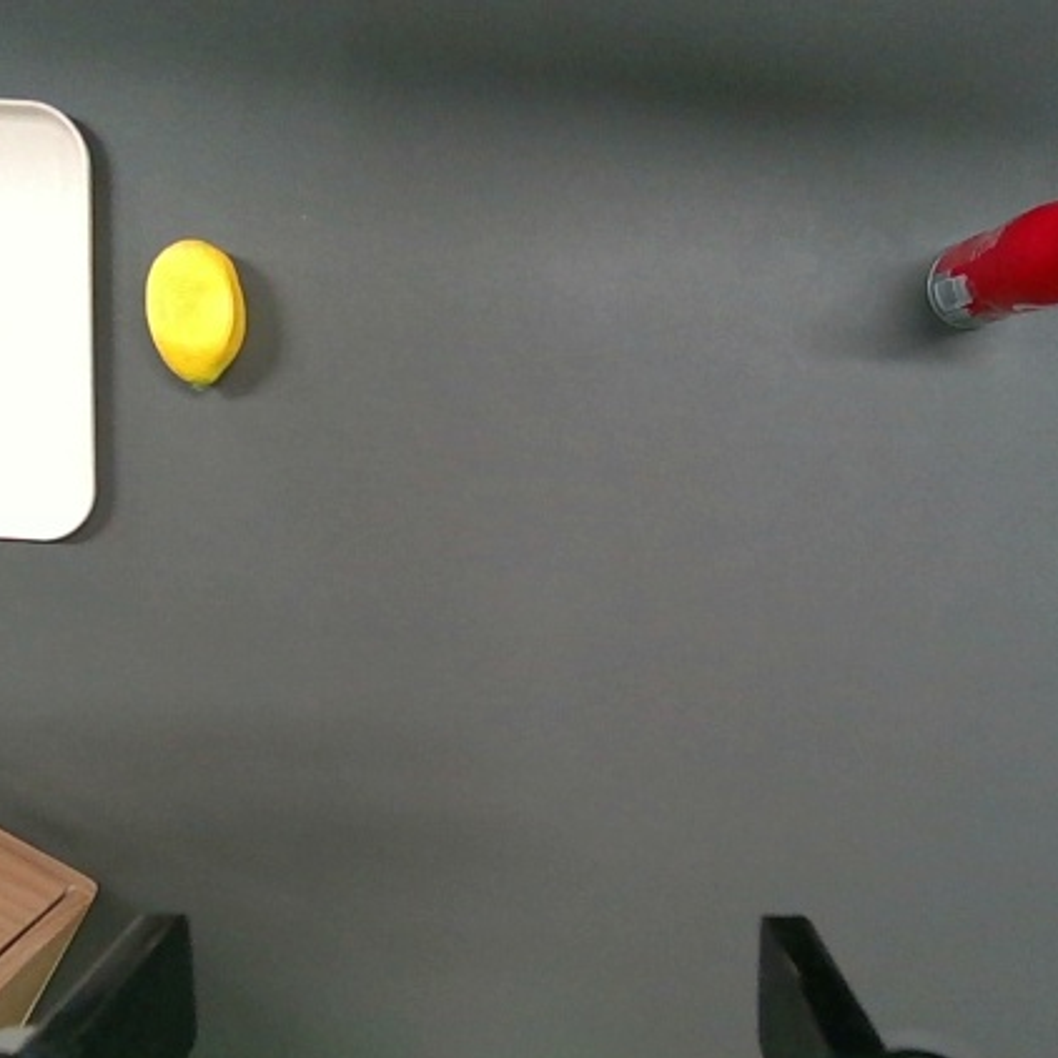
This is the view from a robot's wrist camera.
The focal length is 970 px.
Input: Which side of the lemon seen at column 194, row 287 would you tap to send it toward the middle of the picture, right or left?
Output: left
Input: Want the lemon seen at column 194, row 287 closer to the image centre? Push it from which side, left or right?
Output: left
